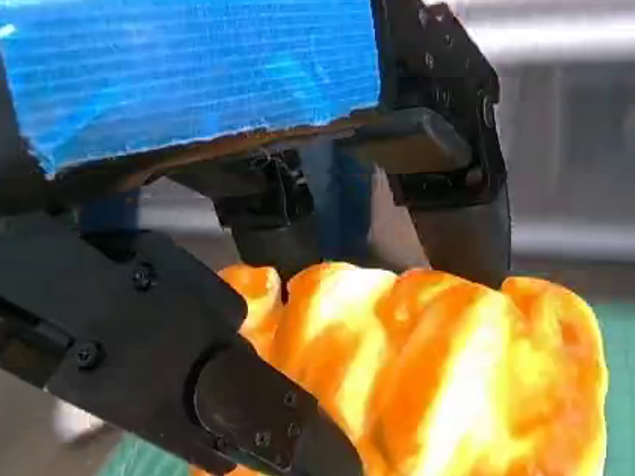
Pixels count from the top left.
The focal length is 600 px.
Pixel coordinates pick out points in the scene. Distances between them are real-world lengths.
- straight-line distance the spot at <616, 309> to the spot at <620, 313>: 0.4cm
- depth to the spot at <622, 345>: 28.8cm
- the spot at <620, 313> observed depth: 30.5cm
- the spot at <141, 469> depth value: 28.5cm
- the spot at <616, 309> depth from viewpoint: 30.9cm
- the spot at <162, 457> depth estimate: 28.8cm
